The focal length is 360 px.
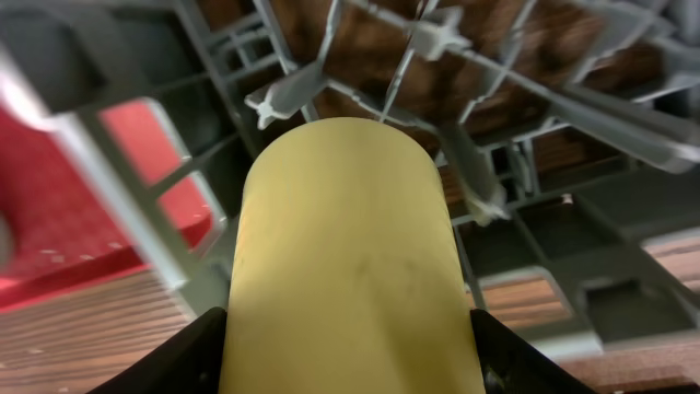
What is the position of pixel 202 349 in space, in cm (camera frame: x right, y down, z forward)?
(-3.1, 3.3, 7.6)

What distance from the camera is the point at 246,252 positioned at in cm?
9.1

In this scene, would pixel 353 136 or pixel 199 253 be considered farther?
pixel 199 253

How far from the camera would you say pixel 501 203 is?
0.114m

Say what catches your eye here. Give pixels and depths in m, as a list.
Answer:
- yellow cup (346, 263): 0.079 m

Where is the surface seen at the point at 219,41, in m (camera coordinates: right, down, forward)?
(-0.064, -0.078, 0.177)

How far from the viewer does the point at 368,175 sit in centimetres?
9.3

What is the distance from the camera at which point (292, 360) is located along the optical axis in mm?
71

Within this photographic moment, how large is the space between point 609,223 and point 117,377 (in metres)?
0.188

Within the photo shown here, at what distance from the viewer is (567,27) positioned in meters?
0.165

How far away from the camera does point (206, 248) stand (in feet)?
0.469

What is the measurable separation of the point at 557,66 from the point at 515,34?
0.089ft

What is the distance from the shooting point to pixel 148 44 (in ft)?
0.468

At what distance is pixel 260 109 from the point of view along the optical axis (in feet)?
0.346

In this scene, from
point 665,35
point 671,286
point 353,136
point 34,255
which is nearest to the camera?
point 353,136

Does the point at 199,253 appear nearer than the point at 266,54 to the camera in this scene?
Yes

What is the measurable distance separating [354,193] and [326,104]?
0.111 m

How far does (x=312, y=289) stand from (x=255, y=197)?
3.5 centimetres
